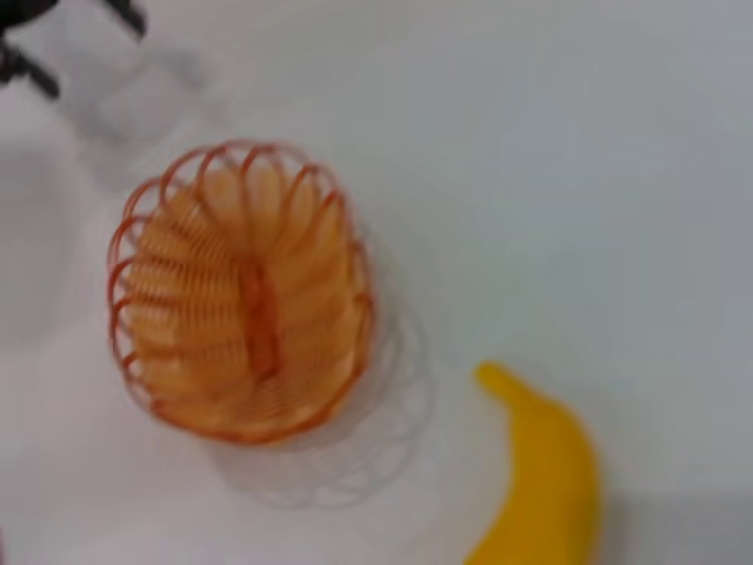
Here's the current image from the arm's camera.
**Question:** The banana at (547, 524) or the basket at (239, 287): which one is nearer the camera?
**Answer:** the banana

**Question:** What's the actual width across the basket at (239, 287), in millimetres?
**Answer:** 135 mm

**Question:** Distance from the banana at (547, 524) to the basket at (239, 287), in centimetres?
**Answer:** 19.3 cm

